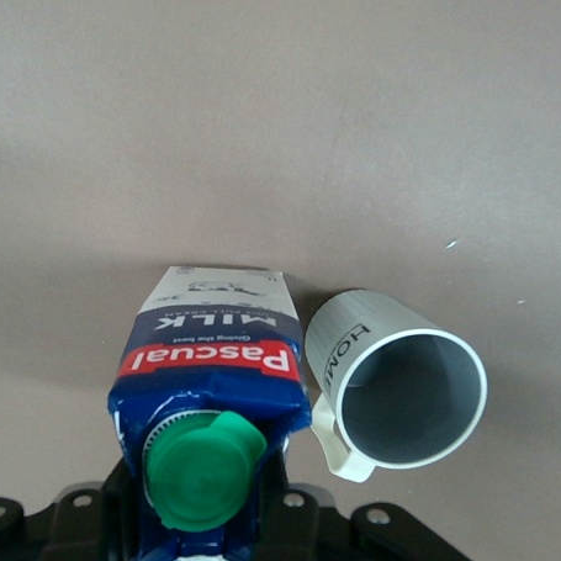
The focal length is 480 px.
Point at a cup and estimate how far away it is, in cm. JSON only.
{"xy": [405, 387], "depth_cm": 29.8}
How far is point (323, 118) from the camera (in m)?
0.293
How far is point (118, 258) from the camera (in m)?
0.307
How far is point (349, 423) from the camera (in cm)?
26.1
